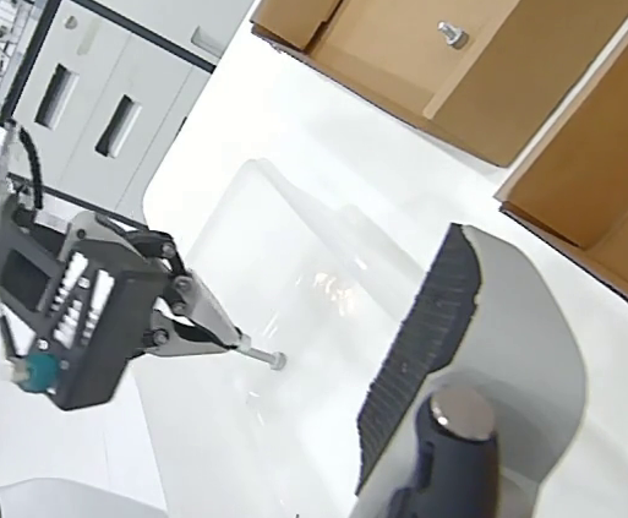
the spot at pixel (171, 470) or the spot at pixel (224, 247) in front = the spot at pixel (171, 470)
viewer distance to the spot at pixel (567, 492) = 29.9cm
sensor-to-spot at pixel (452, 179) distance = 41.8cm
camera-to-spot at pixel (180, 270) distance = 32.9cm
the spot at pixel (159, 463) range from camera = 36.9cm
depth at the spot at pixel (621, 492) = 28.5cm
